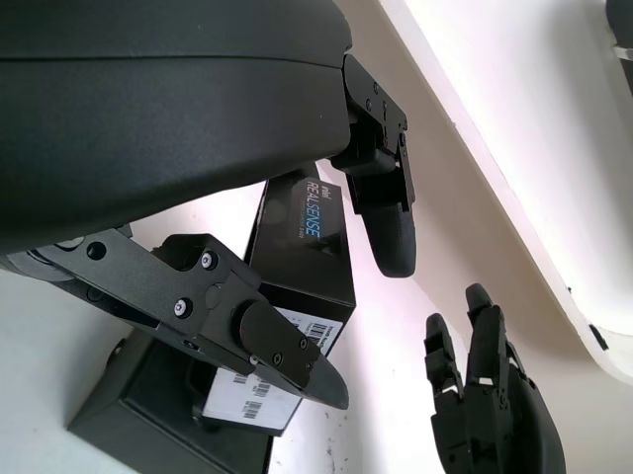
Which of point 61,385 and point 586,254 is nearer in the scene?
point 61,385

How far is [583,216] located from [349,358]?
2.457 feet

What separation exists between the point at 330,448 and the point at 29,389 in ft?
0.742

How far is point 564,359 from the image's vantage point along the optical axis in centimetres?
97.1

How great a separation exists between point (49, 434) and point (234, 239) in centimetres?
22.3

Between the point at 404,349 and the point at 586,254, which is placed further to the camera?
the point at 586,254

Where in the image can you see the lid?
[306,247]

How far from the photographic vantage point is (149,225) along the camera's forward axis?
0.895 feet

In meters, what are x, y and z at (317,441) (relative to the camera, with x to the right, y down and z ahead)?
(0.001, 0.163, 0.301)

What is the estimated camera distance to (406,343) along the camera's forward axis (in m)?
0.624

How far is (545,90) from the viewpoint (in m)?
0.740

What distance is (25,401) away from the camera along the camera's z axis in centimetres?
15.7

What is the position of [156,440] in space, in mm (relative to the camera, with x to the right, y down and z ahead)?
(-68, 88, 163)

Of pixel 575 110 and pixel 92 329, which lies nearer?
pixel 92 329

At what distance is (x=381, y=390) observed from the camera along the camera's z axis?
452 mm

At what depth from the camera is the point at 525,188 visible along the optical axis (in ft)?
2.704

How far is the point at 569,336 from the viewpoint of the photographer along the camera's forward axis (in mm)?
929

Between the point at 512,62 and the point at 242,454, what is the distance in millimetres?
783
